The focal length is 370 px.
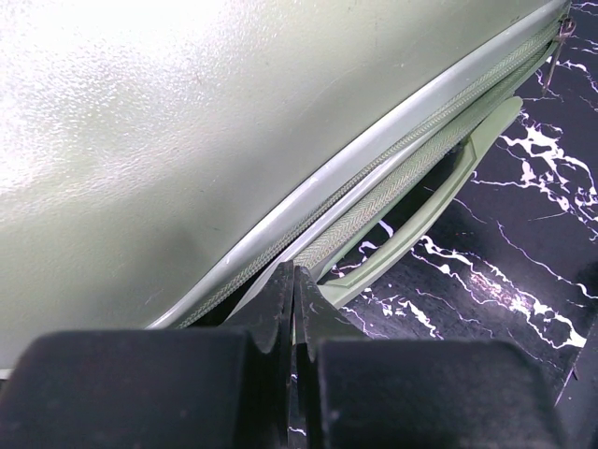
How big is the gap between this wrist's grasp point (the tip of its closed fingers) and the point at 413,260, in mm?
148

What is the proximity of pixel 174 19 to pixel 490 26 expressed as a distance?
138 millimetres

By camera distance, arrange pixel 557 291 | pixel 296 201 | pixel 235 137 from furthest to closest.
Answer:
pixel 557 291, pixel 296 201, pixel 235 137

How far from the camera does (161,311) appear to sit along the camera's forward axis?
0.130m

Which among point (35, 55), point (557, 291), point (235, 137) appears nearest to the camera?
point (35, 55)

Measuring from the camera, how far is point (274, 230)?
0.438ft

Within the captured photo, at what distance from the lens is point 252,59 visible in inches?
3.73

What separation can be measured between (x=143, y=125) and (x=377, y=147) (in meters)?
0.088

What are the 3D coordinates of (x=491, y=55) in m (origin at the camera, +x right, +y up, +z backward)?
(0.087, 0.078, -0.164)

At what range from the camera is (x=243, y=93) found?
0.098 metres

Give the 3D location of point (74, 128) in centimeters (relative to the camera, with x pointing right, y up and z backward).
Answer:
(-5.3, 2.3, -8.4)

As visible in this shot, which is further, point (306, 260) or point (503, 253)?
point (503, 253)

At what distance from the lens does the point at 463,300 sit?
0.258 meters

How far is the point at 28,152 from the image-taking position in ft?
0.268

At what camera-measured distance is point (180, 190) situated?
0.342 ft

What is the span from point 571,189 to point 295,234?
0.868ft

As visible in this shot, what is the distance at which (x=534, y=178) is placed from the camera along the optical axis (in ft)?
0.956

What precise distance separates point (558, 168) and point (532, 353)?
0.327 metres

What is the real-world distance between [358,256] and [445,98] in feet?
0.452

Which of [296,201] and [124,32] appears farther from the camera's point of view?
[296,201]

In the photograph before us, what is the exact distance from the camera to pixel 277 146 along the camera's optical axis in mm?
114

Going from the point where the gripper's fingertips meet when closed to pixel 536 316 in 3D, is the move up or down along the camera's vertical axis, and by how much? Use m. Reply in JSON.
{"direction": "down", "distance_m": 0.043}

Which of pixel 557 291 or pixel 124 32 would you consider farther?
pixel 557 291

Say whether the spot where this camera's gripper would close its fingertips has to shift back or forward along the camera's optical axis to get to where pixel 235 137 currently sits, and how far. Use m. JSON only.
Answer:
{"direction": "back", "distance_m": 0.046}

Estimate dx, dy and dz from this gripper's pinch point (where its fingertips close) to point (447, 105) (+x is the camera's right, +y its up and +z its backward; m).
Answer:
(0.067, 0.074, -0.012)

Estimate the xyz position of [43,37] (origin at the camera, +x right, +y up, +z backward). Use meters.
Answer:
(-0.054, 0.040, -0.075)

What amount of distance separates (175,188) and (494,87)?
171 mm
